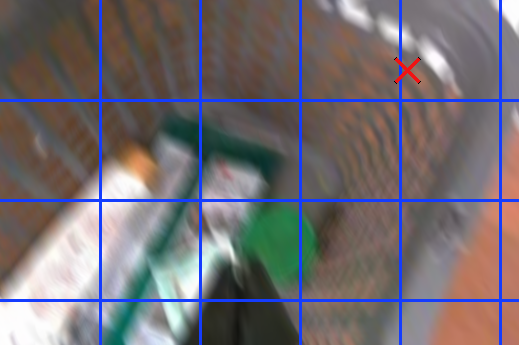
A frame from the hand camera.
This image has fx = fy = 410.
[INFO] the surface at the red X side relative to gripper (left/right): Right.
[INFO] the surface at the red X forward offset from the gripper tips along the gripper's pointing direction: 240 millimeters.
